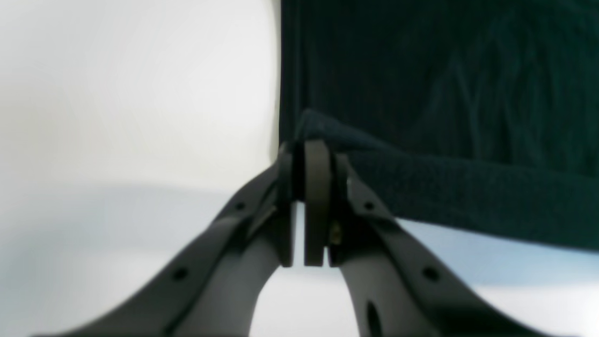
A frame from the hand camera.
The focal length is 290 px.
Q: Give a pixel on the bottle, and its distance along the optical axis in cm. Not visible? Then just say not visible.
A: not visible
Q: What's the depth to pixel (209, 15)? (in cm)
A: about 28 centimetres
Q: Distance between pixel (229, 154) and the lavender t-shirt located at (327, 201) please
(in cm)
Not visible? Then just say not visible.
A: not visible
